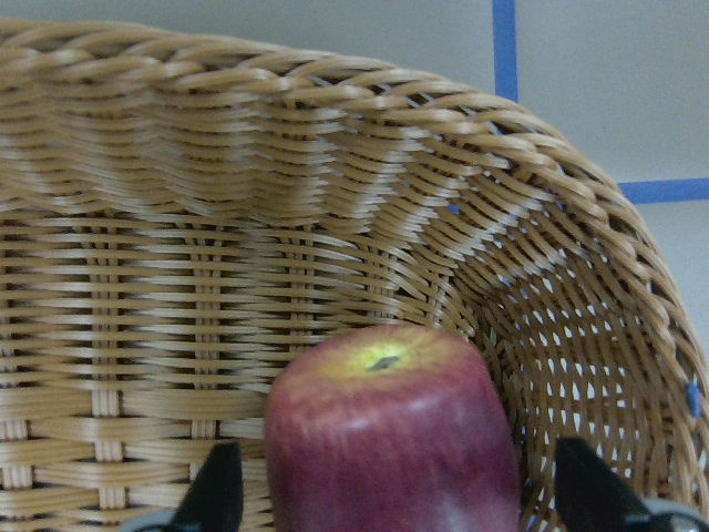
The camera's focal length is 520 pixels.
Is the red apple seen at (387, 426) more remote from the camera than the spot at (336, 259)?
(A) Yes (B) No
Answer: B
What distance is the spot at (666, 350) from the camera at?
(A) 162 millimetres (B) 85 millimetres
Answer: A
Seen from the camera, which is farther off, the spot at (487, 124) or the spot at (227, 380)?
(A) the spot at (227, 380) (B) the spot at (487, 124)
Answer: A
Please estimate how far the spot at (310, 135) lies from the red apple seen at (387, 426).
(A) 184 millimetres (B) 85 millimetres
Answer: B
Could you estimate how far the spot at (619, 150) is from the camera?
(A) 229 millimetres (B) 350 millimetres
Answer: A
